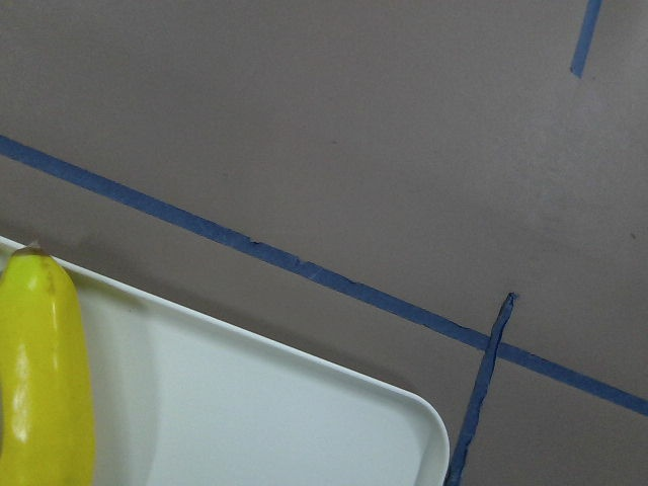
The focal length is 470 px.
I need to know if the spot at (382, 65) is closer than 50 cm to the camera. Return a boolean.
True
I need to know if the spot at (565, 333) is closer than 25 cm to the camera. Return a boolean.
False
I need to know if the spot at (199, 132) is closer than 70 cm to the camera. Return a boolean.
True
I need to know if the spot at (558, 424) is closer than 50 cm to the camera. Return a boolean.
True
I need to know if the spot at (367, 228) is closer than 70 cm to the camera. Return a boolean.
True
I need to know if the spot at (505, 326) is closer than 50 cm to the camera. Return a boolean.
True
